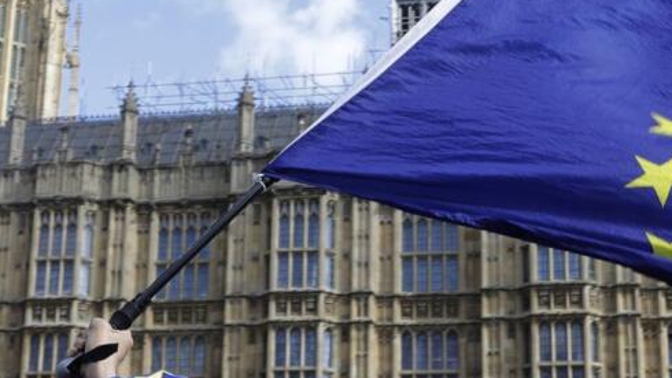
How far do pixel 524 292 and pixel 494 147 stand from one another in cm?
3360

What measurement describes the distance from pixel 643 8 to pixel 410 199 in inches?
80.7

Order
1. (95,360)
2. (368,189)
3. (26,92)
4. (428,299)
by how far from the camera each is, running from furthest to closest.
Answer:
(26,92) > (428,299) > (368,189) > (95,360)

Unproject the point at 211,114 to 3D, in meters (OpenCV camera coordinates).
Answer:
(-4.50, -2.74, 49.01)

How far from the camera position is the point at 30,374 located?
141 feet

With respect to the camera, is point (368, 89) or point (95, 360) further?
point (368, 89)

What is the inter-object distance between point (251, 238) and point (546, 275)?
9.80 metres

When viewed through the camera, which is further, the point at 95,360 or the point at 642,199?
the point at 642,199

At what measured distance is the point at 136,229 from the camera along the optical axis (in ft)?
146

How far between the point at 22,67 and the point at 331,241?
145 ft

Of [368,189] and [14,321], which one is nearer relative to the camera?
[368,189]

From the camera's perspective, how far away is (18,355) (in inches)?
1721

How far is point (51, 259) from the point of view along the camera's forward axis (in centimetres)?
4420

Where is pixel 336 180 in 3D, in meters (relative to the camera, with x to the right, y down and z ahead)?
(0.01, -0.04, 6.33)

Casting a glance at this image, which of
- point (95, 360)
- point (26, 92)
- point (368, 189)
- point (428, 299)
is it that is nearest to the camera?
point (95, 360)

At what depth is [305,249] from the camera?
42.1 metres

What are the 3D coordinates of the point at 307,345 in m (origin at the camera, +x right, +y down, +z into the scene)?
(-0.85, 4.88, 40.97)

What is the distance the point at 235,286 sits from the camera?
42.7 m

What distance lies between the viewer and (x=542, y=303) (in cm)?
3927

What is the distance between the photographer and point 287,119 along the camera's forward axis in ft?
153

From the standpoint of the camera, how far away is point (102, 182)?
148 feet

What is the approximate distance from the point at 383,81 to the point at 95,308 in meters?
38.0

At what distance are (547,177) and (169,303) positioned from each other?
3752 cm
